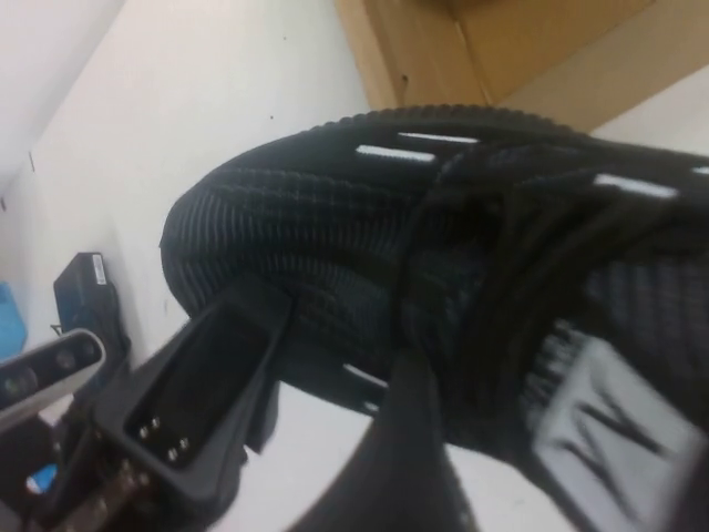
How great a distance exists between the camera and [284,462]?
665 millimetres

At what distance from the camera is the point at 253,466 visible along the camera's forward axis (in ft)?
2.293

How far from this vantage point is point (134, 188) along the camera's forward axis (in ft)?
2.754

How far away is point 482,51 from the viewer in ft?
1.560

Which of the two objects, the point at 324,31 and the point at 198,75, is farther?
the point at 198,75

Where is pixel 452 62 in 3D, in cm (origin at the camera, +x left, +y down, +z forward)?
(-7.3, -14.4, 45.7)

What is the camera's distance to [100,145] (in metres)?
0.899

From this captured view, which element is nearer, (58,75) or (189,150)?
(189,150)

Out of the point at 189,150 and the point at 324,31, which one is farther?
the point at 189,150

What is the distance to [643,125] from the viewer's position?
0.408 metres

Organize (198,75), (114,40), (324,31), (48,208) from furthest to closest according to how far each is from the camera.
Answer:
(48,208) > (114,40) > (198,75) > (324,31)

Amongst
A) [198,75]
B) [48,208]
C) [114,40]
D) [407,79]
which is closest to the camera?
[407,79]

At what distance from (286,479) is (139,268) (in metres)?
0.342

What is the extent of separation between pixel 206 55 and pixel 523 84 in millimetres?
393

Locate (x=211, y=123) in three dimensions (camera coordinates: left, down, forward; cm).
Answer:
(14.4, -16.2, 71.9)

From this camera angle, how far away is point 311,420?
63.2 cm

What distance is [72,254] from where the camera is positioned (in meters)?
0.969

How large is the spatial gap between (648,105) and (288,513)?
0.488 metres

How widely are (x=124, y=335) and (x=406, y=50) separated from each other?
0.574 meters

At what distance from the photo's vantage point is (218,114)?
709mm

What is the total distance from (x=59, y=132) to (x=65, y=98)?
0.052 m

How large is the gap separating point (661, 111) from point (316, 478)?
43.0cm

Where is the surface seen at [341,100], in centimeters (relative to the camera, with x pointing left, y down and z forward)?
(0.3, -15.1, 58.3)
